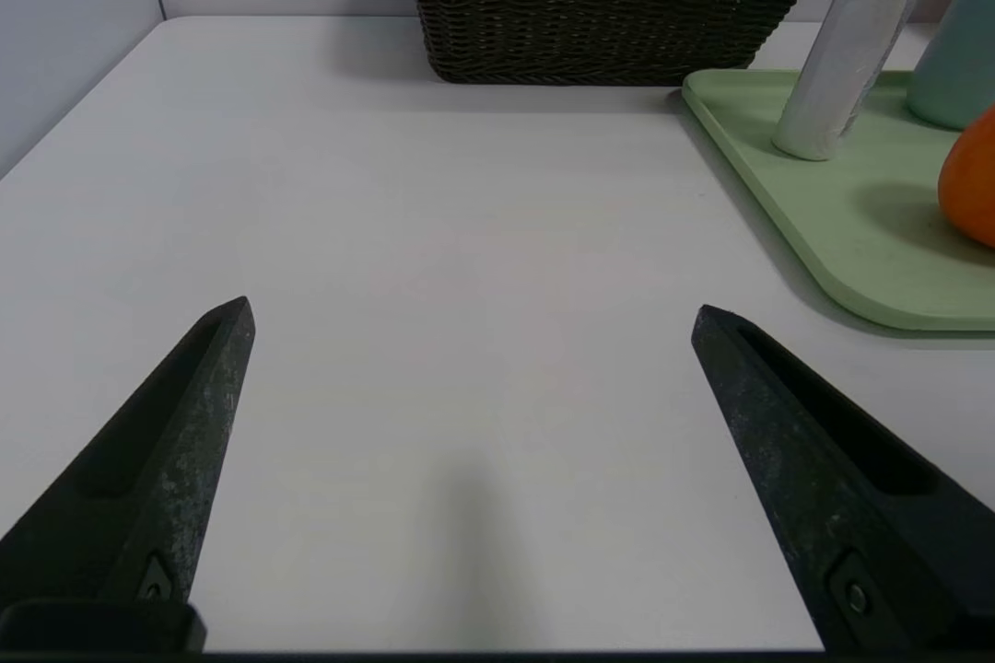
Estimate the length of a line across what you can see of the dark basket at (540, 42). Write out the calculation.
Physical span: about 23.5 cm
Opposite edges: (426, 42), (762, 42)
Span in the image = 762 - 426 = 336 px
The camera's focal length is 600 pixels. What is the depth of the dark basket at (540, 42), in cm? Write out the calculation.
Depth = focal length * physical span / span in the image = 600 * 23.5 / 336 = 42.0 cm
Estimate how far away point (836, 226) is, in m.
0.298
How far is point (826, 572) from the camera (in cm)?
8.3
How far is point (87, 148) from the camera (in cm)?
37.5
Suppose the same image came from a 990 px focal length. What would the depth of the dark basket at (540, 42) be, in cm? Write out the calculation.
Depth = focal length * physical span / span in the image = 990 * 23.5 / 336 = 69.2 cm
